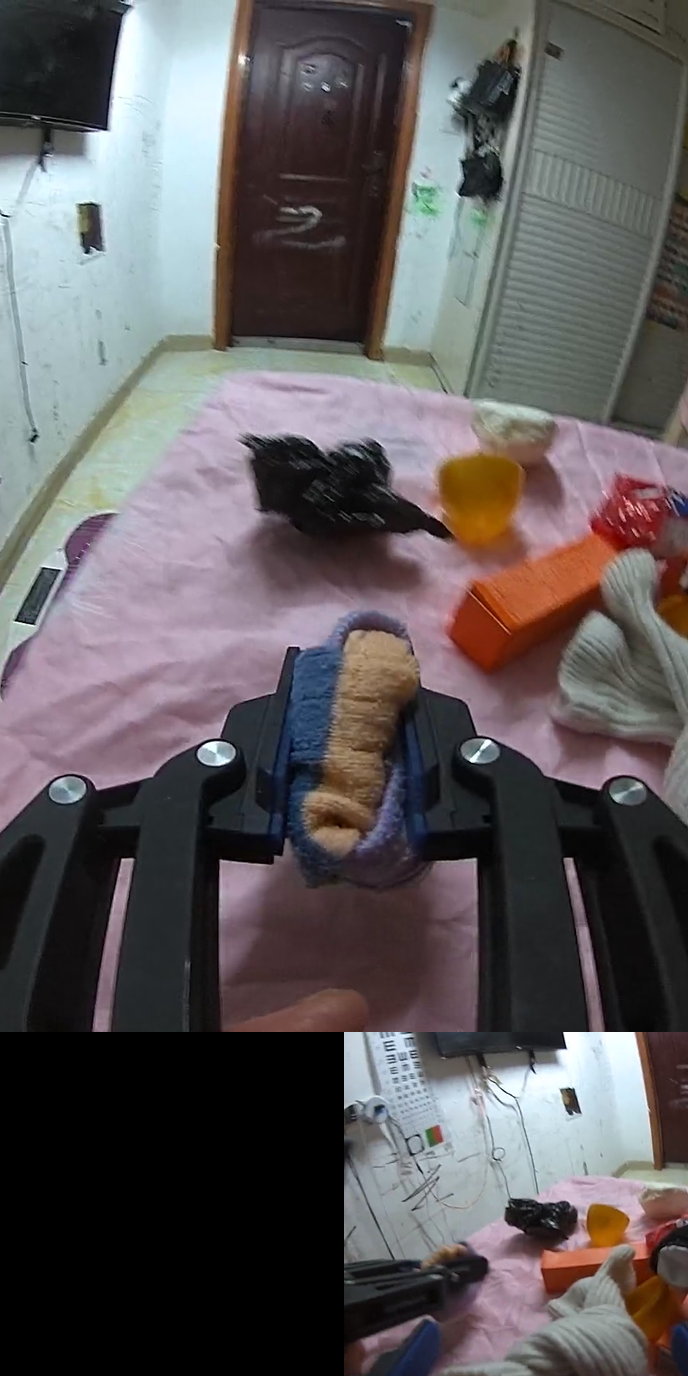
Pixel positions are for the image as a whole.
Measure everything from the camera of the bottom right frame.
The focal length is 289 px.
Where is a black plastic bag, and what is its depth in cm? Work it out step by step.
Position in the image: (538, 1216)
Opposite edges: (504, 1218), (576, 1221)
Size in pixels = √((576 − 504)² + (1221 − 1218)²) = 72 px
True size ≈ 7.7 cm
Depth = focal length × true size ÷ size in pixels = 289 × 7.7 ÷ 72 = 30.9 cm
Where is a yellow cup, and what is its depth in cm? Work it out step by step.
Position in the image: (607, 1226)
Opposite edges: (584, 1224), (627, 1229)
Size in pixels = √((627 − 584)² + (1229 − 1224)²) = 43 px
True size ≈ 4.1 cm
Depth = focal length × true size ÷ size in pixels = 289 × 4.1 ÷ 43 = 27.6 cm
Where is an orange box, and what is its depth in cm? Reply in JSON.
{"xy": [573, 1266], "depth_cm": 21.6}
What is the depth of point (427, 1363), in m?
0.09
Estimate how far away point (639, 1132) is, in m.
2.44
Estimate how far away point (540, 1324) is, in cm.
20.3
